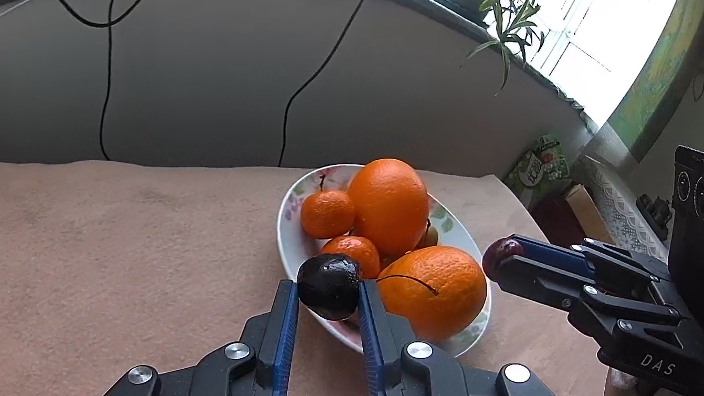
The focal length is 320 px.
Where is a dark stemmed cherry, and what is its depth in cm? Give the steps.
Location: (329, 286)
Edges: (322, 317), (333, 254)
Size in the image = sqrt((333 - 322)**2 + (317 - 254)**2) = 64 px
Actual size ~ 2.5 cm
Depth = focal length * actual size / size in the image = 320 * 2.5 / 64 = 12.5 cm
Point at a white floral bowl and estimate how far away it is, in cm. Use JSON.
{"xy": [289, 220], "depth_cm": 21.8}
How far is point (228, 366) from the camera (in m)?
0.073
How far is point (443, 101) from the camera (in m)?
0.512
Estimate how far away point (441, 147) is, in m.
0.607
